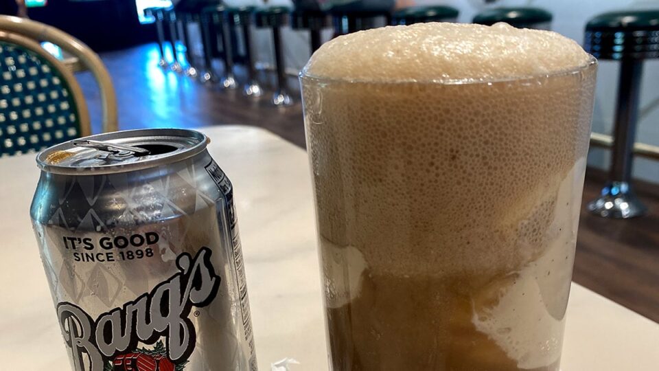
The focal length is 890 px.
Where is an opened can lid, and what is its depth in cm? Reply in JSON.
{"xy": [121, 152], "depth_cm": 28.6}
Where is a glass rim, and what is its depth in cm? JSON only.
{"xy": [452, 82], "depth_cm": 25.3}
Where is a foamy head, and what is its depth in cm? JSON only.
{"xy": [445, 53], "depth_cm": 25.5}
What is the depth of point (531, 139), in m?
0.256
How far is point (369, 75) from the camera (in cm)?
25.7
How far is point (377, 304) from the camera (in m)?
0.270
